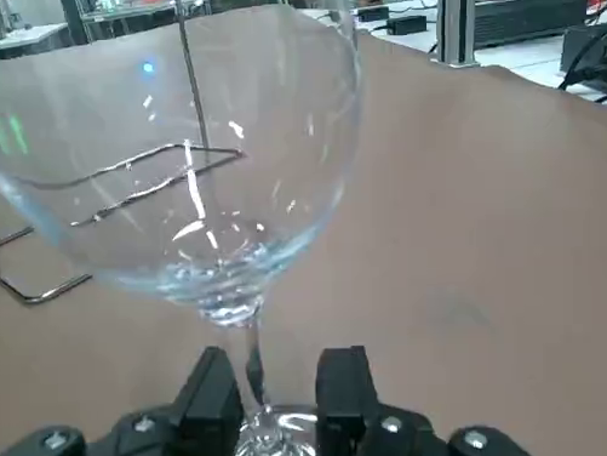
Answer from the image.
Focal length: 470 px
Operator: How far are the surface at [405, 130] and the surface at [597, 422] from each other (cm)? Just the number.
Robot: 36.0
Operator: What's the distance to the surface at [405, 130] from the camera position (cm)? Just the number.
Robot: 48.9
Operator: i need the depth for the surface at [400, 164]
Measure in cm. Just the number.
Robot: 41.5
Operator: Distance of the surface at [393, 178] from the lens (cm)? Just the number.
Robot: 38.9
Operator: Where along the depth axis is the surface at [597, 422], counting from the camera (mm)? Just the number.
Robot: 175
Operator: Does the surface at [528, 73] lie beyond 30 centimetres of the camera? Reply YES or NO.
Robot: YES
